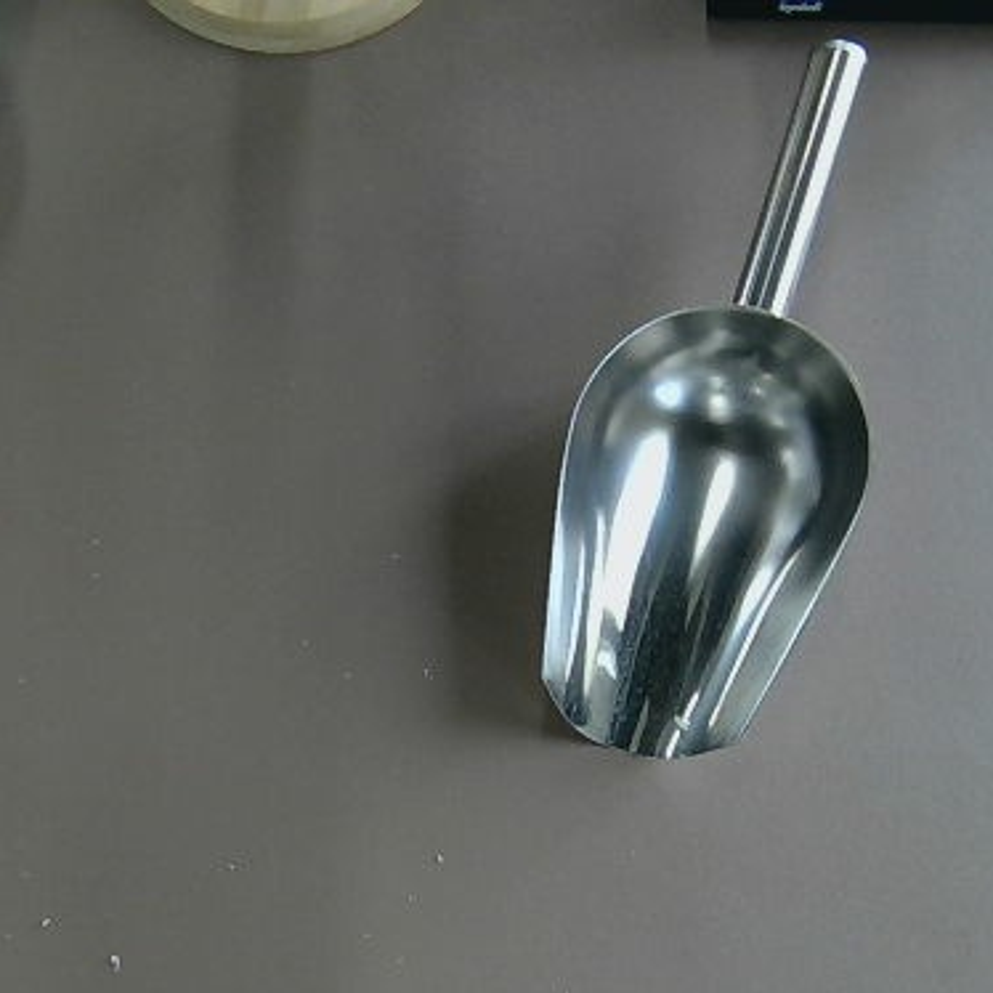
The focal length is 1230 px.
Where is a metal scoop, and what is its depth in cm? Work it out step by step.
Pixel: (715, 450)
Opposite edges: (594, 373), (864, 418)
Size in pixels = √((864 − 594)² + (418 − 373)²) = 274 px
Actual size ≈ 8.6 cm
Depth = focal length × actual size ÷ size in pixels = 1230 × 8.6 ÷ 274 = 38.6 cm
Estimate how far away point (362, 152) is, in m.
0.46
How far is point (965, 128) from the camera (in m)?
0.45
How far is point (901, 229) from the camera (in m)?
0.45
